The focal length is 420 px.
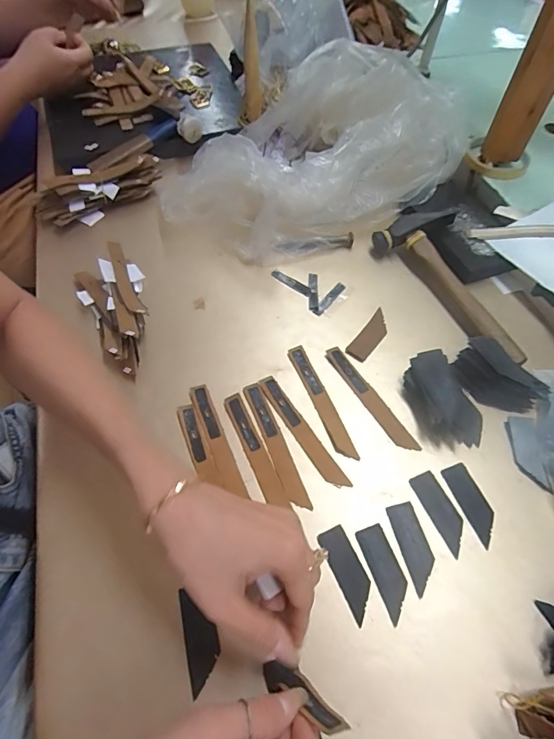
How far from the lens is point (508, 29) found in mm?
971

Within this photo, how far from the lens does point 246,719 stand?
232mm

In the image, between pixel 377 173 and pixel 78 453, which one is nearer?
pixel 78 453

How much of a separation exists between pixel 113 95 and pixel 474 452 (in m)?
0.691

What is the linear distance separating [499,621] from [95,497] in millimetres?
320

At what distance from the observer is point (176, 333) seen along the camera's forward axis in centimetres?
44.7

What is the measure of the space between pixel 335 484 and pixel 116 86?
0.663m

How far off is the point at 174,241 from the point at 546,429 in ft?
1.469

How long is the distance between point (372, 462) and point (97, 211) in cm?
45.2

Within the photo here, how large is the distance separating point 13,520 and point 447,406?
411 mm

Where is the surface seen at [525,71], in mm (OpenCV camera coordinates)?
(267, -320, 455)

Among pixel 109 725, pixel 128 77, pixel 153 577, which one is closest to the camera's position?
pixel 109 725

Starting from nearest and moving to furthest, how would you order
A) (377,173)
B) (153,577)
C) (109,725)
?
(109,725), (153,577), (377,173)

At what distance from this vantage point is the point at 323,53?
543mm

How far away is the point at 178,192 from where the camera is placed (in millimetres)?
539

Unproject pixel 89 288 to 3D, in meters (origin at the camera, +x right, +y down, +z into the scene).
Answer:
(-0.204, -0.088, 0.461)

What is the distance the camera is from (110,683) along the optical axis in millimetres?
276

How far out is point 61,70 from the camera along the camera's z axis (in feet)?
1.924

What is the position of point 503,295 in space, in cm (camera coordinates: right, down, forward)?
(25.5, -8.4, 47.9)

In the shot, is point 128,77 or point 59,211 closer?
point 59,211

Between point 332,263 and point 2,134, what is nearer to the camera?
point 332,263

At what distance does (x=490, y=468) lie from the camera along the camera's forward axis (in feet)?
1.207

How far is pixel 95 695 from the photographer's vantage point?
272 mm
